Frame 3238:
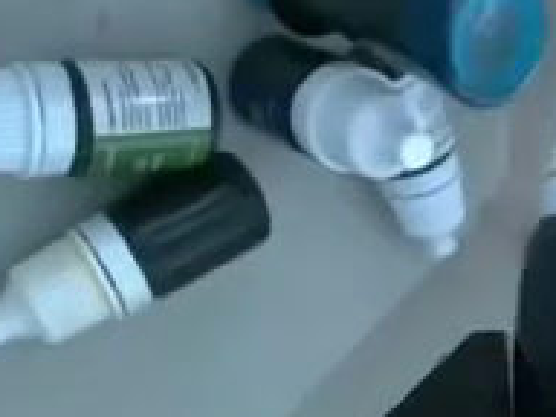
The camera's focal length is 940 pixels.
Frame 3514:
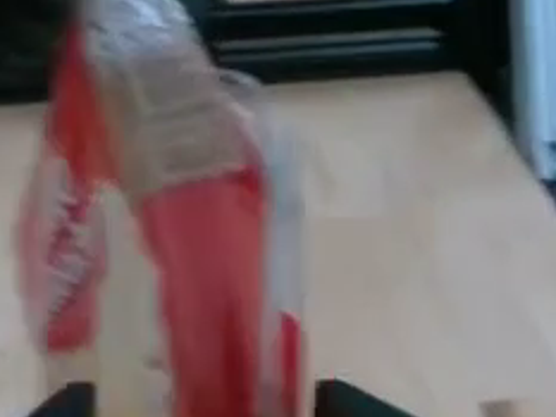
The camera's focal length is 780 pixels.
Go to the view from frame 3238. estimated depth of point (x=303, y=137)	171 millimetres
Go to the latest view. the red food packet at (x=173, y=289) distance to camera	111 millimetres
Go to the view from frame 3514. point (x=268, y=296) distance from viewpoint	111 millimetres
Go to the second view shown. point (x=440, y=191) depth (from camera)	455 millimetres
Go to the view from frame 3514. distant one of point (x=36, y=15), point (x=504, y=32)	point (x=504, y=32)
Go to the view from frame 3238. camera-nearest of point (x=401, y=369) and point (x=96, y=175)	point (x=96, y=175)
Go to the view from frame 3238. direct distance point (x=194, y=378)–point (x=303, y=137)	61 millimetres
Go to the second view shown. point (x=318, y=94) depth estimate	514 millimetres
